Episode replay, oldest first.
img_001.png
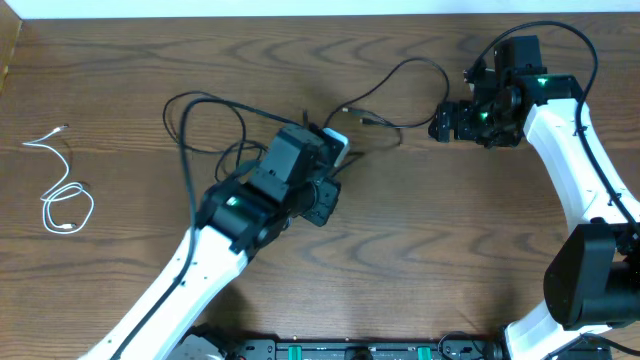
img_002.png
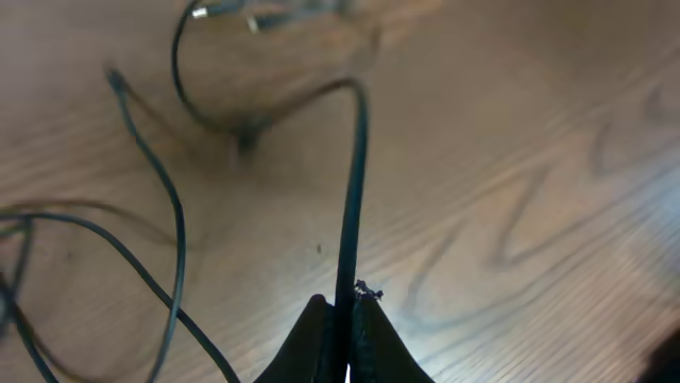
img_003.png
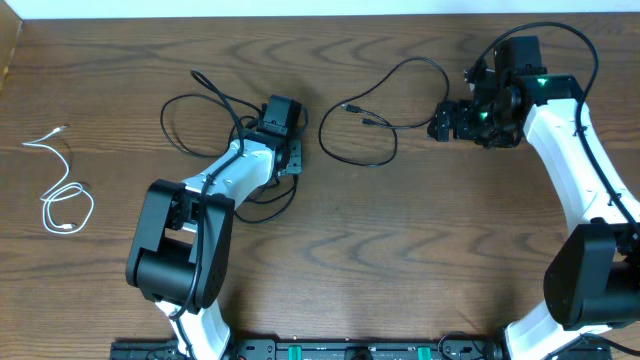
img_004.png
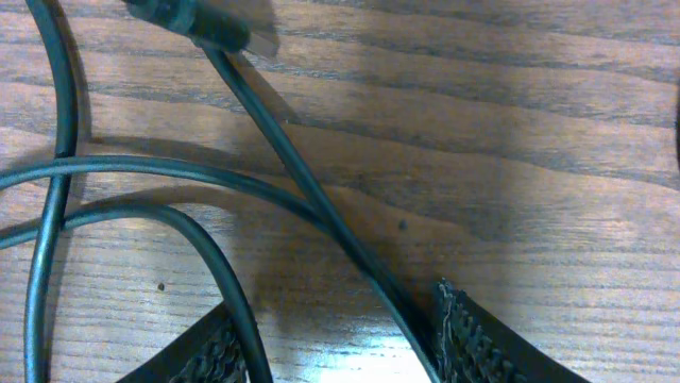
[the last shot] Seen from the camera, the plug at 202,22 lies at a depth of 79 millimetres.
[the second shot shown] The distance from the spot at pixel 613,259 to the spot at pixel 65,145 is 491 millimetres.
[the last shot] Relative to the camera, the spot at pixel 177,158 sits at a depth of 99 millimetres.
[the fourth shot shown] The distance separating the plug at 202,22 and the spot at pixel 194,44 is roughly 17 millimetres.
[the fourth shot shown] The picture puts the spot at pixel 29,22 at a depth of 98 millimetres.
